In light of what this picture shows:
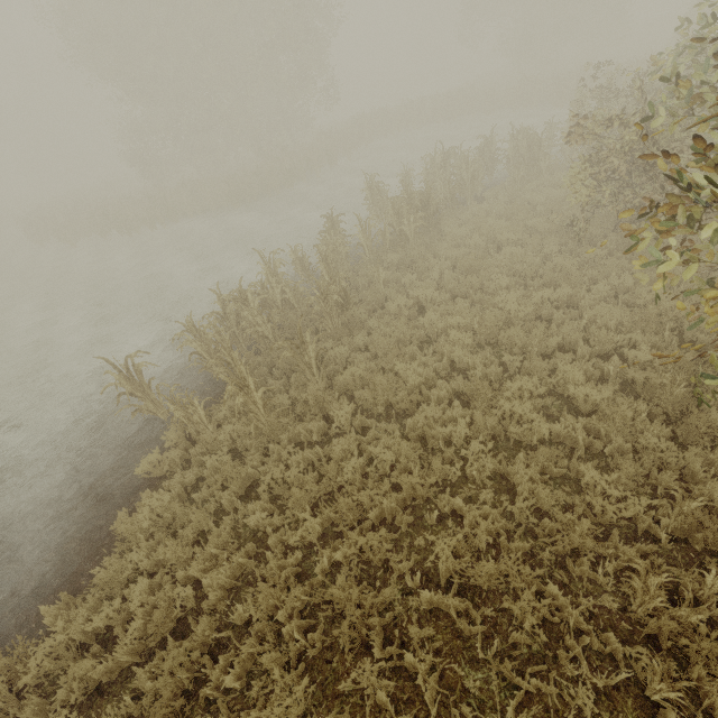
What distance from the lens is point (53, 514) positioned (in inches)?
276

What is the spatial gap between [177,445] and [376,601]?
208 inches

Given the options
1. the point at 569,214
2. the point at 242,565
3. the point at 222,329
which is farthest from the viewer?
the point at 569,214

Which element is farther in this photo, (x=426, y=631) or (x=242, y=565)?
(x=242, y=565)

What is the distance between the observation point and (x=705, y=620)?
3586 mm

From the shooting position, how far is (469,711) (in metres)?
3.68

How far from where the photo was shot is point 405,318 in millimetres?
8766

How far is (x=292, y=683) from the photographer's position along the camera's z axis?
3.97m

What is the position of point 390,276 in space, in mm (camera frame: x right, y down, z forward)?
(930, -2399, 10445)

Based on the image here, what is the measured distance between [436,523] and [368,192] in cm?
1256

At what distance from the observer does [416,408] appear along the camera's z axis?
6.86 meters

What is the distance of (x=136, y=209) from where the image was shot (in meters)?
25.8

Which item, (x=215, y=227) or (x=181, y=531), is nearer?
(x=181, y=531)

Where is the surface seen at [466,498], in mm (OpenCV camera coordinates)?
(1595, 2079, 5344)

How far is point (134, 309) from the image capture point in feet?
46.3

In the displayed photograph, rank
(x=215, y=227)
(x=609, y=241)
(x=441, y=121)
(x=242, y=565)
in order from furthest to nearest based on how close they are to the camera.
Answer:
(x=441, y=121) → (x=215, y=227) → (x=609, y=241) → (x=242, y=565)

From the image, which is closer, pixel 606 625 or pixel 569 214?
pixel 606 625

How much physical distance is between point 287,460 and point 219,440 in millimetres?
1515

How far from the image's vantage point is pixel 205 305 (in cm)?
1275

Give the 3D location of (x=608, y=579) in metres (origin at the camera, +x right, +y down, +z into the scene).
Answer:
(2.94, 2.60, 4.23)

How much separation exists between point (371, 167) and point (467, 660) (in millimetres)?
24286
